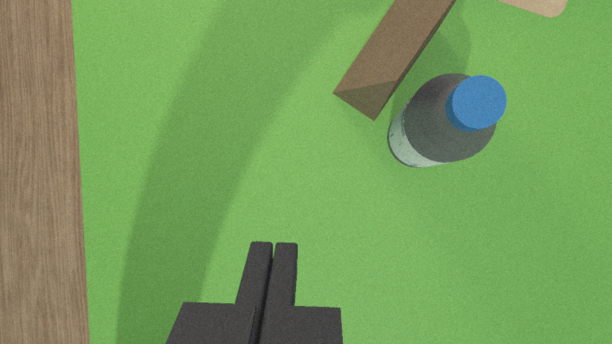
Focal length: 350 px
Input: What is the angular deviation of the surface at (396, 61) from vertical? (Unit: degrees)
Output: 20
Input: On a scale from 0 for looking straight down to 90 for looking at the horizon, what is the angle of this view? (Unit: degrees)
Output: 6
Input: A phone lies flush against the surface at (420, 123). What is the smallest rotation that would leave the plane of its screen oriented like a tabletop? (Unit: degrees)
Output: 61
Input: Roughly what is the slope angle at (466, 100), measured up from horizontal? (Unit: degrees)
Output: 0
